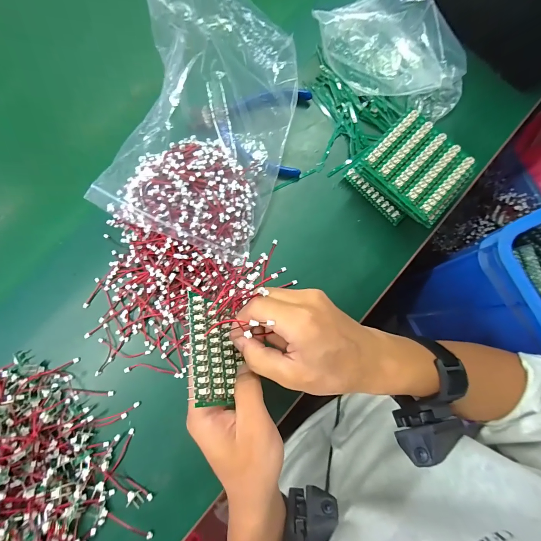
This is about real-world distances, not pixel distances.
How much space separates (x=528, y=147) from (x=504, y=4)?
2.976 feet

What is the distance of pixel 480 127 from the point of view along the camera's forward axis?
0.366m

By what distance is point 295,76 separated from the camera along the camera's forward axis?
31.3cm

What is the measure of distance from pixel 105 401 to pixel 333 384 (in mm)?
236

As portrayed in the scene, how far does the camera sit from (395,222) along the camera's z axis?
1.086 ft

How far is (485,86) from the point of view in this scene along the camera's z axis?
37.0 centimetres

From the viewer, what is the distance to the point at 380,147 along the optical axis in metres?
0.301

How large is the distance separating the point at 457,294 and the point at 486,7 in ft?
1.250

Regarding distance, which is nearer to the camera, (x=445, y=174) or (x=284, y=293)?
(x=284, y=293)

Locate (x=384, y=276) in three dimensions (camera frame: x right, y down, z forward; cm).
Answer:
(12.5, 0.8, 32.9)

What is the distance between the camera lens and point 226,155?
1.000ft

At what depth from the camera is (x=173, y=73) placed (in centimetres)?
27.1

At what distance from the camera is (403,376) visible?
230mm

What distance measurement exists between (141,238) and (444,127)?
36.6 centimetres

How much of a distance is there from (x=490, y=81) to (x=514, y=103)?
0.041 meters

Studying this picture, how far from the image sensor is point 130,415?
0.285 metres

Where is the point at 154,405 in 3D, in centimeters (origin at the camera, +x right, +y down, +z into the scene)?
(-11.7, 13.6, 28.7)

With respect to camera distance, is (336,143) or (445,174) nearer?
(445,174)

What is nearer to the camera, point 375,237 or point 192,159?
point 192,159

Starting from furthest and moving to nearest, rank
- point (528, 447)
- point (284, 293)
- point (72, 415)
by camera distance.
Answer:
point (72, 415) > point (528, 447) > point (284, 293)

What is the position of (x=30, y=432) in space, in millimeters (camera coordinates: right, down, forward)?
(-222, 150, 259)

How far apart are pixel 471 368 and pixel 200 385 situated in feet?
0.918

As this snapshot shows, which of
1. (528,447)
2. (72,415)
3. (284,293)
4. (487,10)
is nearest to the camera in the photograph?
(284,293)
